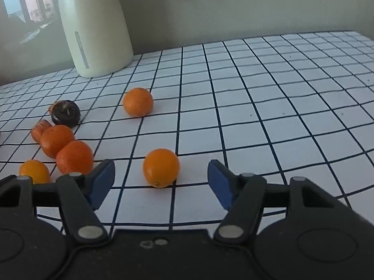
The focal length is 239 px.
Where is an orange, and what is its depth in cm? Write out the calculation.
Location: (161, 167)
Edges: (161, 148), (161, 187)
Size in the image = 187 − 148 = 39 px
Actual size ≈ 3.3 cm
Distance = focal length × actual size / size in the image = 239 × 3.3 / 39 = 20.2 cm
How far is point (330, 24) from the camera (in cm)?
47.8
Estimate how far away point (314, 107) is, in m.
0.242
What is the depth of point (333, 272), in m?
0.034
